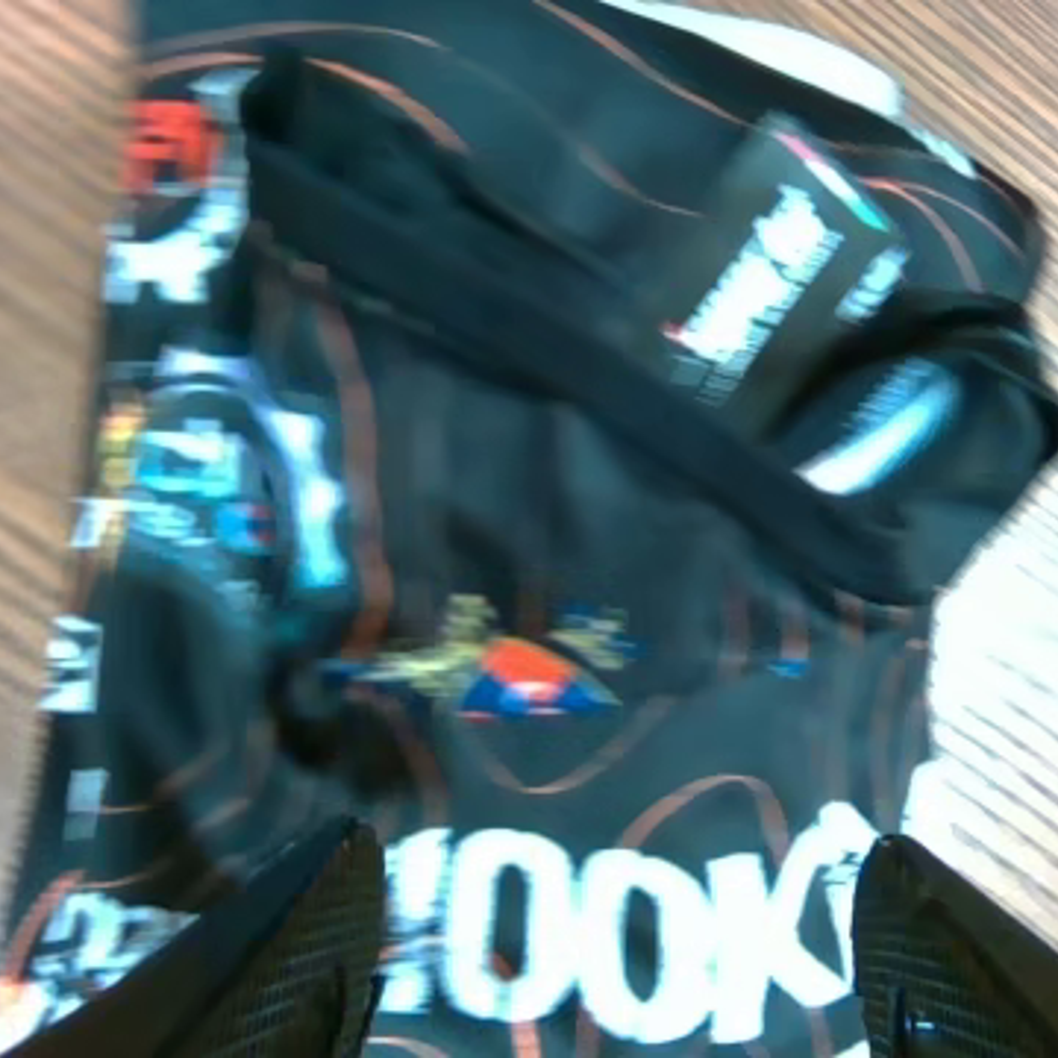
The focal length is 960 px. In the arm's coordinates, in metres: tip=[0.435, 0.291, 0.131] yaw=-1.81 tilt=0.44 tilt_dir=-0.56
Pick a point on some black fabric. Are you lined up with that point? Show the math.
Black fabric: pixel (495, 615)
Going straight down, the gripper lands at: (562, 721)
Gap right in the image ≈ -0.010 m
Gap up in the image ≈ 0.017 m
Image right, in the arm's axes = (cos(yaw), sin(yaw)) = (cos(-1.81), sin(-1.81)) = (-0.237, -0.972)
Image up, in the arm's axes = (-sin(yaw), cos(yaw)) = (0.972, -0.237)
Move = gap right × image right + gap up × image up = -0.010 × (-0.237, -0.972) + 0.017 × (0.972, -0.237) = (0.019, 0.006) m
Goal = tip + move = (0.435, 0.291) + (0.019, 0.006) = (0.454, 0.297) m
Distance to move = √(0.019² + 0.006²) = 0.01992 m
Lined up (within 0.02 m)? 0.01992 < 0.02, so yes
